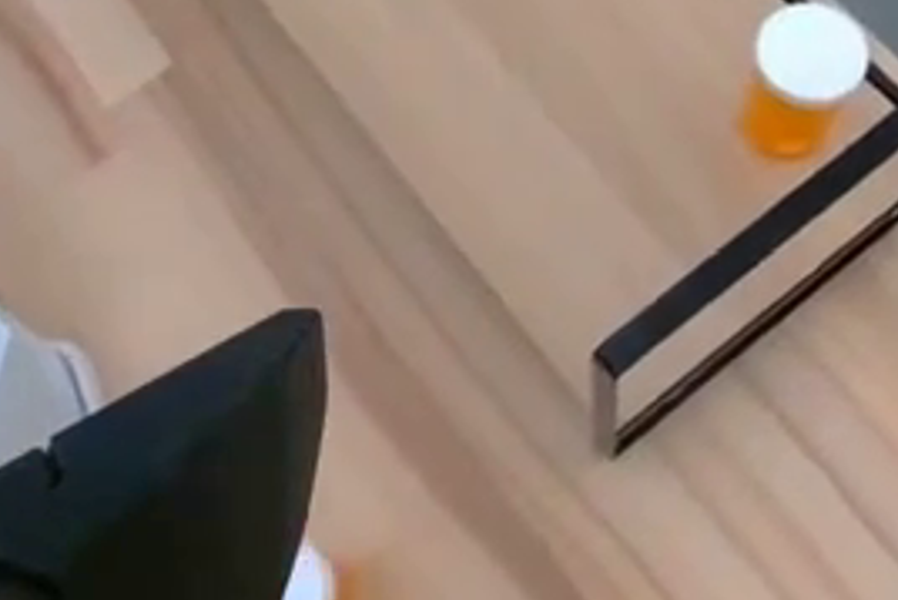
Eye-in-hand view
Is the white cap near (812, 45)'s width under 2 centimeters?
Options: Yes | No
No
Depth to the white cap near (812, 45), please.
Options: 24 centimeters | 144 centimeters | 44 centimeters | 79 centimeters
44 centimeters
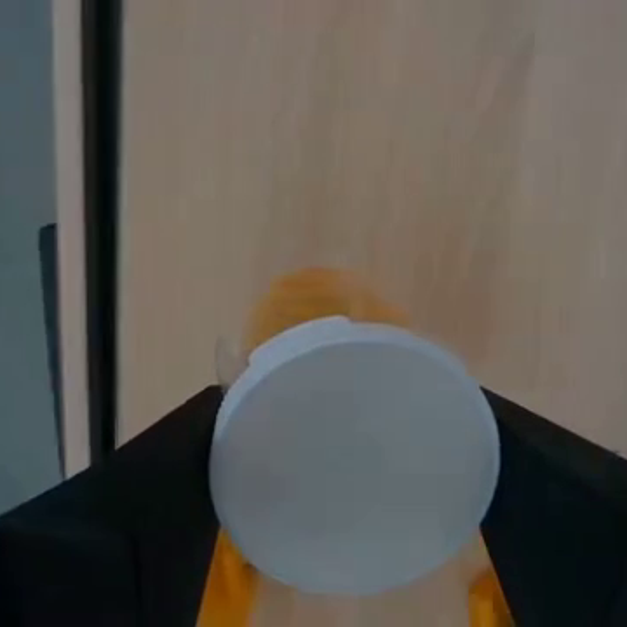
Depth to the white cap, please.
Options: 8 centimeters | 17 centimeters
8 centimeters
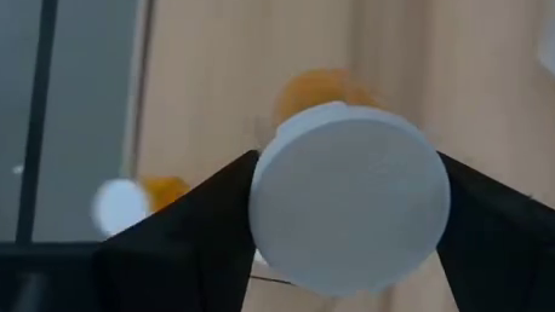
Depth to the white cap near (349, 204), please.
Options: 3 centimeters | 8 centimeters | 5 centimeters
8 centimeters
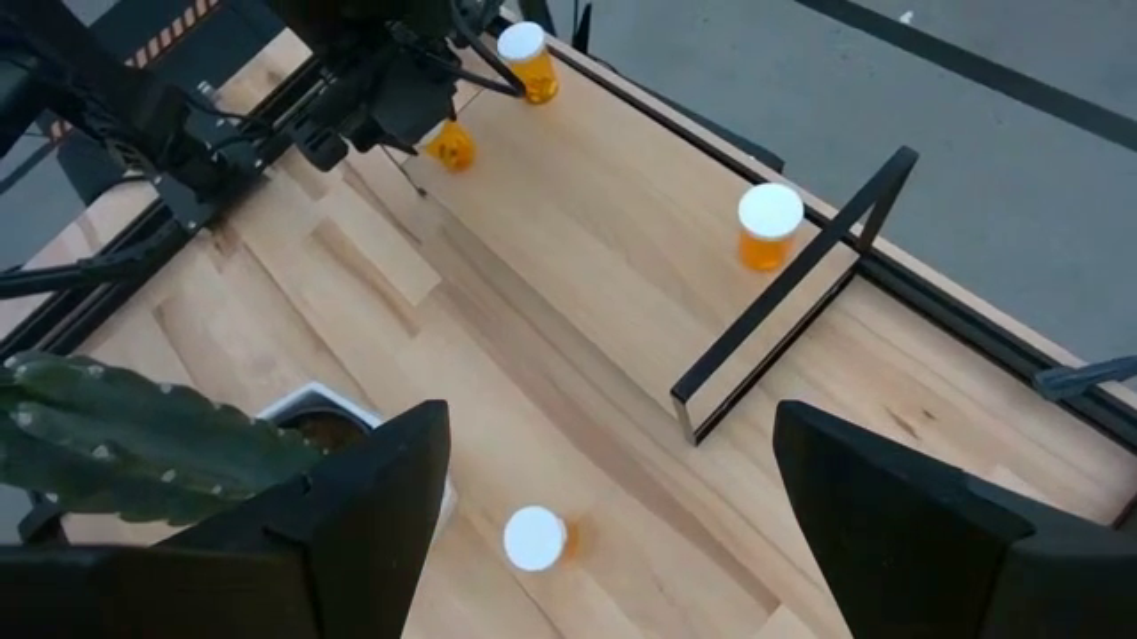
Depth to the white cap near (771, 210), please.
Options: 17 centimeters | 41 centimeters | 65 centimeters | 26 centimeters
41 centimeters
